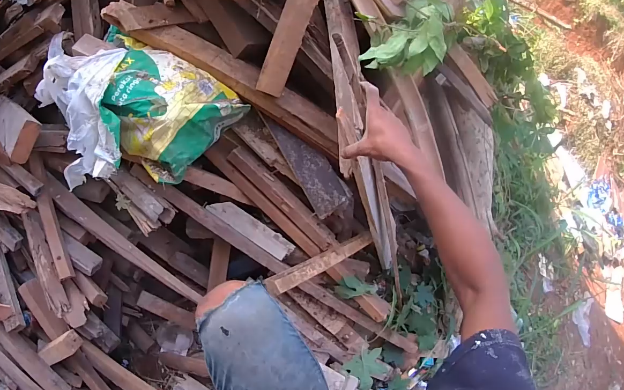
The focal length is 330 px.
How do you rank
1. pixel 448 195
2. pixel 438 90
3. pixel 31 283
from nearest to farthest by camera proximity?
pixel 448 195 → pixel 31 283 → pixel 438 90

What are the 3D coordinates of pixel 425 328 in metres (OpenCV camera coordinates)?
(0.437, 0.473, 1.089)

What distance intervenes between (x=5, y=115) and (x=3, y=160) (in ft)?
0.528

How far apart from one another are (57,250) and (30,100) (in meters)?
0.537

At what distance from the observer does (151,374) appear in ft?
3.256

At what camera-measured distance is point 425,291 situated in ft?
3.588

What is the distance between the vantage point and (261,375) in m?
0.320

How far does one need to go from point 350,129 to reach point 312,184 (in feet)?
1.027

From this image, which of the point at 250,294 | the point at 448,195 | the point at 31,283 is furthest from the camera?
the point at 31,283

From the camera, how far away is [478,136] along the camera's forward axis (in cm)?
101.3

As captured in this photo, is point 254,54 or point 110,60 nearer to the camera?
point 110,60

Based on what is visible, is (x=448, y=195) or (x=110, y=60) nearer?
(x=448, y=195)

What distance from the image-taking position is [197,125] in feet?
2.140

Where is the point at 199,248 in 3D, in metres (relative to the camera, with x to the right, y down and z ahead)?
(-0.416, 0.202, 1.170)

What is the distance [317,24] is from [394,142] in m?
0.407

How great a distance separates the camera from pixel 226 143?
880 mm

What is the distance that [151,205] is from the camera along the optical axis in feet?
2.297

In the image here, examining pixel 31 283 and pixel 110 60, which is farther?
pixel 31 283

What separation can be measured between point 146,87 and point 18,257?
74.9 cm

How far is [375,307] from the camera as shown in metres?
0.908

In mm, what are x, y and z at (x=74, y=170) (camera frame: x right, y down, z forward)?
(-502, -56, 571)

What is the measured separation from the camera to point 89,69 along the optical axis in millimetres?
546

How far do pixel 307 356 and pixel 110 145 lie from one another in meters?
0.568
